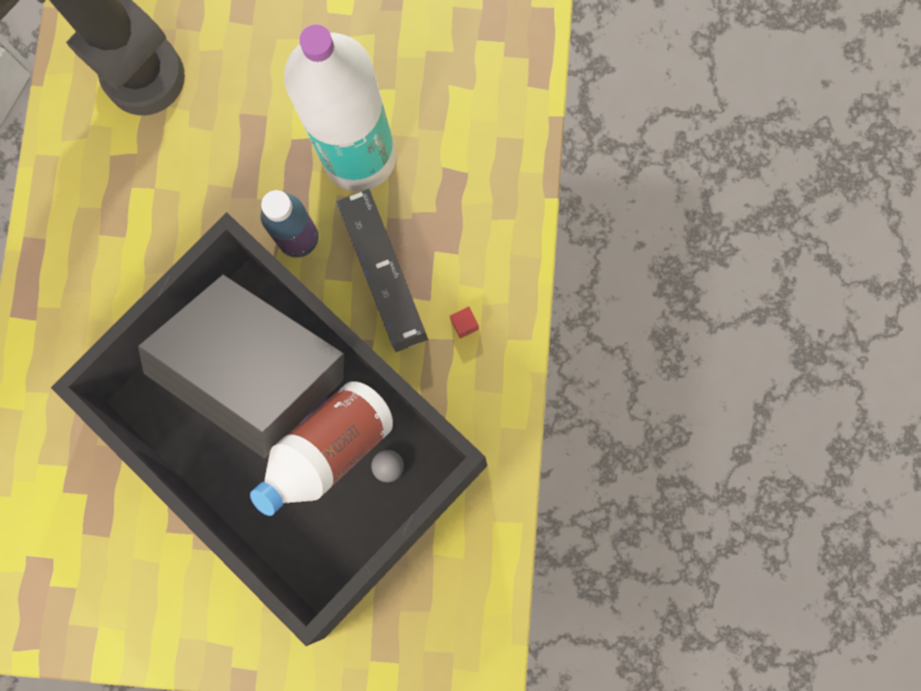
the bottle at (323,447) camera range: 1.14 meters
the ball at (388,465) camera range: 1.27 meters
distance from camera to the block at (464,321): 1.30 meters
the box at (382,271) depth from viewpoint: 1.30 meters
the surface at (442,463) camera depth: 1.30 meters
